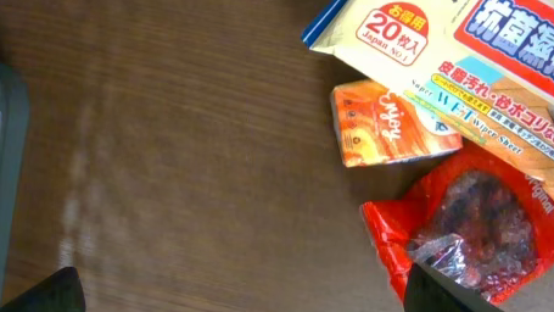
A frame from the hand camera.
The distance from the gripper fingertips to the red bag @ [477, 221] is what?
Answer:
Approximately 8.2 inches.
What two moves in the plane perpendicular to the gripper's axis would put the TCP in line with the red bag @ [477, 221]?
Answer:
Aligning the claw with the red bag @ [477, 221] in the gripper frame takes 5.7 inches to the right and 3.0 inches down.
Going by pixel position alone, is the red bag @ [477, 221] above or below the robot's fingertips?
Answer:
The red bag @ [477, 221] appears above the robot's fingertips in the picture.
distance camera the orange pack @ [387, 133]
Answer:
Somewhere near 9.9 inches.
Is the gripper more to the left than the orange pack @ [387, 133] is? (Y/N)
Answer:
Y
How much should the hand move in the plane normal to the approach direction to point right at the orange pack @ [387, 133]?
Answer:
The gripper should go 3.6 inches to the right and 1.2 inches down.
